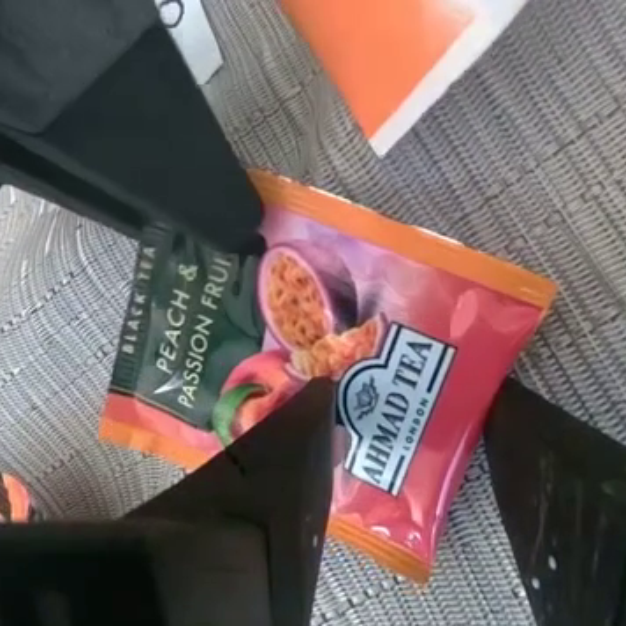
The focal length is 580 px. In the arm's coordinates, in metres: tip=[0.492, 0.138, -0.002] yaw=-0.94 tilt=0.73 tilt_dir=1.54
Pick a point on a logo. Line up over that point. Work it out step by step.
Logo: pixel (391, 414)
Going straight down, the gripper lands at: (418, 415)
Error right in the image ≈ -0.001 m
Error up in the image ≈ 0.001 m
Image right, in the arm's axes = (cos(yaw), sin(yaw)) = (cos(-0.94), sin(-0.94)) = (0.590, -0.808)
Image up, in the arm's axes = (-sin(yaw), cos(yaw)) = (0.808, 0.590)
Move = error right · image right + error up · image up = -0.001 · (0.590, -0.808) + 0.001 · (0.808, 0.590) = (0.000, 0.001) m
New position = tip + move = (0.492, 0.138) + (0.000, 0.001) = (0.492, 0.139) m
Distance to move = √(0.000² + 0.001²) = 0.001 m
Already lined up (within 0.02 m)? 0.001 < 0.02, so yes
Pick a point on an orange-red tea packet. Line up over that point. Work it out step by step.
Orange-red tea packet: pixel (410, 317)
Going straight down, the gripper lands at: (418, 415)
Error right in the image ≈ 0.003 m
Error up in the image ≈ 0.018 m
Image right, in the arm's axes = (cos(yaw), sin(yaw)) = (cos(-0.94), sin(-0.94)) = (0.590, -0.808)
Image up, in the arm's axes = (-sin(yaw), cos(yaw)) = (0.808, 0.590)
Move = error right · image right + error up · image up = 0.003 · (0.590, -0.808) + 0.018 · (0.808, 0.590) = (0.016, 0.008) m
New position = tip + move = (0.492, 0.138) + (0.016, 0.008) = (0.508, 0.146) m
Distance to move = √(0.016² + 0.008²) = 0.018 m
Already lined up (within 0.02 m)? 0.018 < 0.02, so yes
